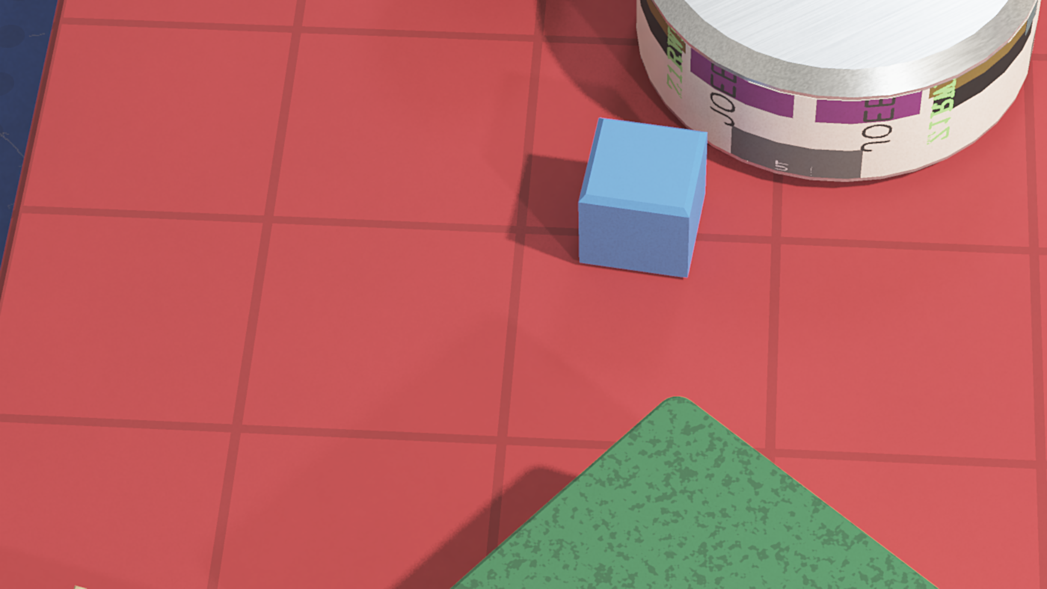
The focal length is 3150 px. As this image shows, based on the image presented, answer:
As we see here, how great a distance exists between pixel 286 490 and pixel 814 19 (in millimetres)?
143

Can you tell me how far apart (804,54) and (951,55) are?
1.17 inches

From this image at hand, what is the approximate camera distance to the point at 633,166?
0.633m

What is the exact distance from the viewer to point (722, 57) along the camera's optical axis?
63.7 centimetres

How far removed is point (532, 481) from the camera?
2.019 feet

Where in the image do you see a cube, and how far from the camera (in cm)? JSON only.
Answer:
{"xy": [642, 197], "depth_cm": 62.8}

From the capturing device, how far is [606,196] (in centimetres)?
62.9

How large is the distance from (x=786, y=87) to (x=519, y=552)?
4.95 inches

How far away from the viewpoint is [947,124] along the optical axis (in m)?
0.646

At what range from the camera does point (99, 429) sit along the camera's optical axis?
2.051 feet

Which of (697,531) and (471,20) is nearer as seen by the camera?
(697,531)

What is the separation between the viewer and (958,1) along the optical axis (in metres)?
0.641

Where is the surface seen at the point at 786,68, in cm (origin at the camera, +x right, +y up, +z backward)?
(5.3, 4.5, -63.3)

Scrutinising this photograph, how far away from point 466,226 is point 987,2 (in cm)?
11.6

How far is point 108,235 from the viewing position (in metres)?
0.655

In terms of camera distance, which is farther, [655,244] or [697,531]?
[655,244]

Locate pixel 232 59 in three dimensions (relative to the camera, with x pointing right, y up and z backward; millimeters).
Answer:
(-63, 51, -683)

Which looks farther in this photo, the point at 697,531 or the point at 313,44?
the point at 313,44
